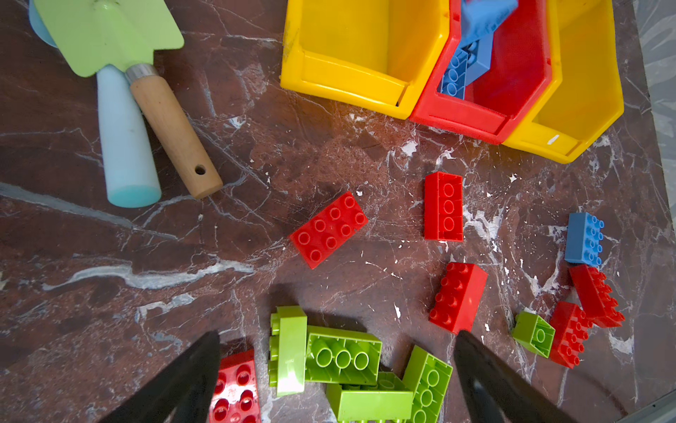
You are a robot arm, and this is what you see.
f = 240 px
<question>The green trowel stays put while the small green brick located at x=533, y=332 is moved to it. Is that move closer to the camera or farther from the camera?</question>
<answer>Closer.</answer>
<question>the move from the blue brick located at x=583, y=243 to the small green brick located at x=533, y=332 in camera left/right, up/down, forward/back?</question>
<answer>Left 10.5 cm, down 8.6 cm and back 4.9 cm.</answer>
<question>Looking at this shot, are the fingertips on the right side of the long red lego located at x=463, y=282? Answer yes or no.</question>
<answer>No.</answer>
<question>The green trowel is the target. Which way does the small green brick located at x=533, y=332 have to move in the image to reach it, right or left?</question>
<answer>Left.</answer>
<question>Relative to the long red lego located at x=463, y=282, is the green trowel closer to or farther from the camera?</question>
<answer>Closer.</answer>
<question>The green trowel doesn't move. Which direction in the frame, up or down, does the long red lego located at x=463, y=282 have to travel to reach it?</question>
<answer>Up.</answer>
